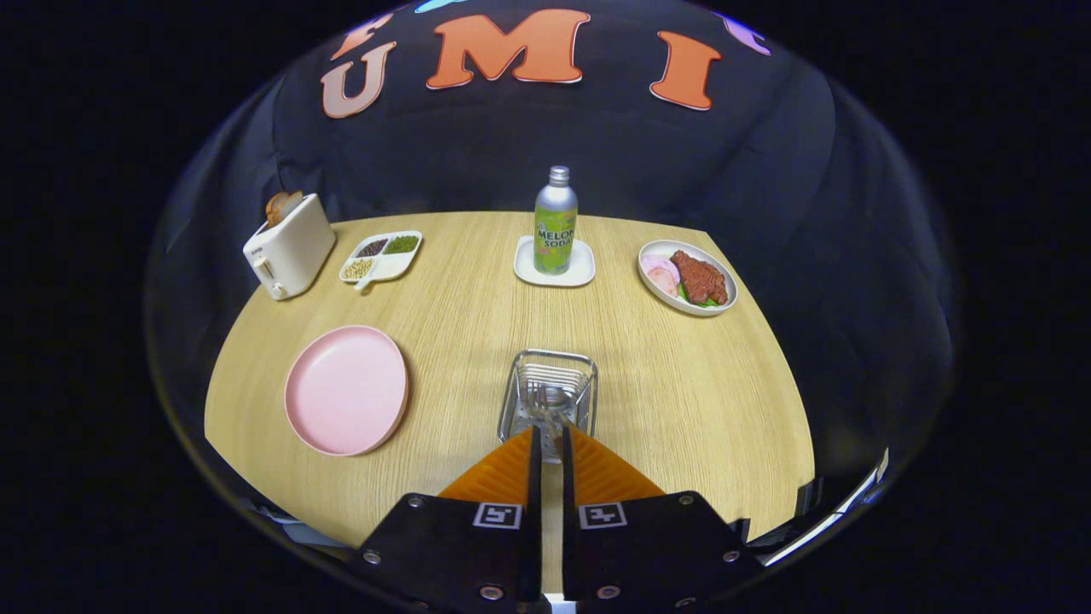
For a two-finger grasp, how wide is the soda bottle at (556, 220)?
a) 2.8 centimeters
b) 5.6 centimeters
b)
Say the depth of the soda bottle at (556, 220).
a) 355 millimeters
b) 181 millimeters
a)
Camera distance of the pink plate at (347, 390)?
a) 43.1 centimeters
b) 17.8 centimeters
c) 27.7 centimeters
c)
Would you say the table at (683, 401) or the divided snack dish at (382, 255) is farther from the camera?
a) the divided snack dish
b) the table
a)
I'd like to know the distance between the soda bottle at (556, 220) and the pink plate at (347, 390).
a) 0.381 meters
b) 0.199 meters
a)
